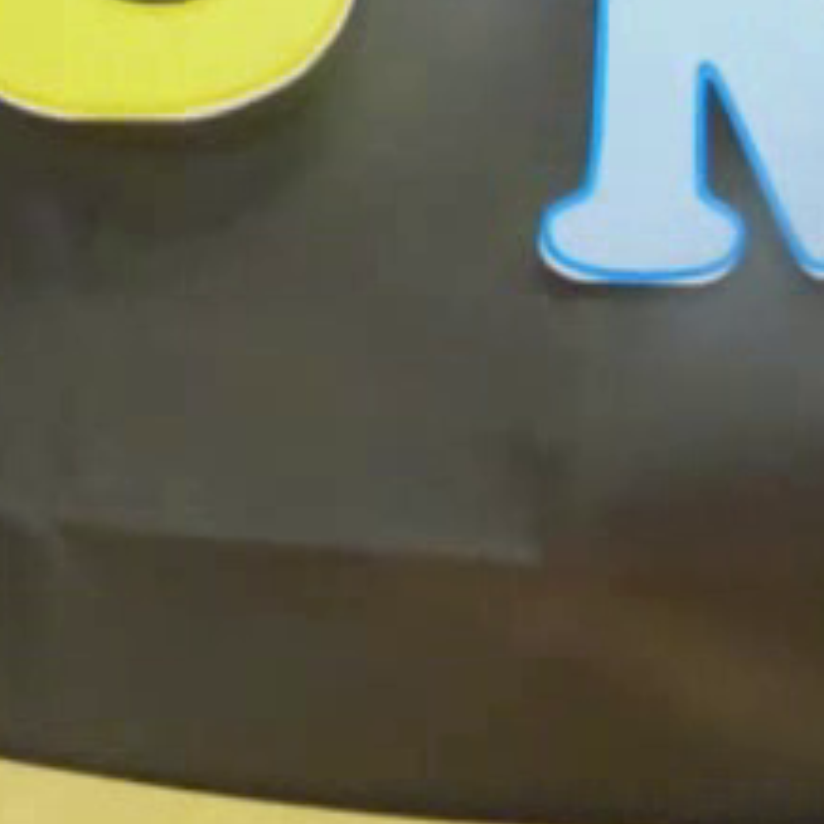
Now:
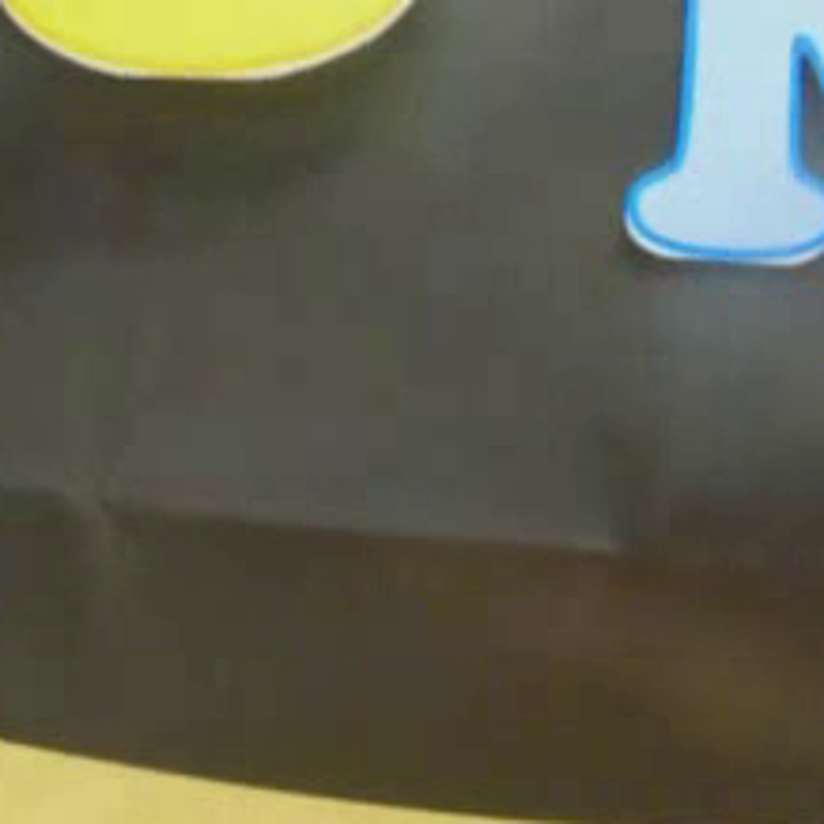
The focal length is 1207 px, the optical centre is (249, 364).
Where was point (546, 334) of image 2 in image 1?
[466, 355]
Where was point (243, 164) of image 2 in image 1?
[182, 198]
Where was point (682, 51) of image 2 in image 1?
[592, 81]
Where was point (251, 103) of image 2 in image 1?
[185, 142]
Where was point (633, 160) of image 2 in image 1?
[546, 188]
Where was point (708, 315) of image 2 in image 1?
[621, 335]
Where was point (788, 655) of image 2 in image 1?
[711, 659]
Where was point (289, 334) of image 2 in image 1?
[223, 361]
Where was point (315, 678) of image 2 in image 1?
[259, 687]
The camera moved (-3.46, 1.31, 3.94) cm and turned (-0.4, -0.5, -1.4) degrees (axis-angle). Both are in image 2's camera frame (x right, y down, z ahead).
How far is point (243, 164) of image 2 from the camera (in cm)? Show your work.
In image 1: (182, 198)
Lens distortion: too large to triangulate
Estimated depth ~ 73.6 cm
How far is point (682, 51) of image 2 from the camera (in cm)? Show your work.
In image 1: (592, 81)
Lens distortion: too large to triangulate
Estimated depth ~ 66.9 cm
